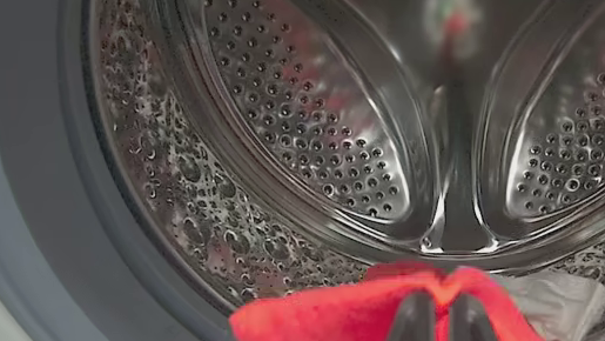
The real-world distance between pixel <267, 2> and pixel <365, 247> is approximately 256 mm.
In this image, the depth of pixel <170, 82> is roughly 567 mm.
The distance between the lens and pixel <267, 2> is 548 mm.
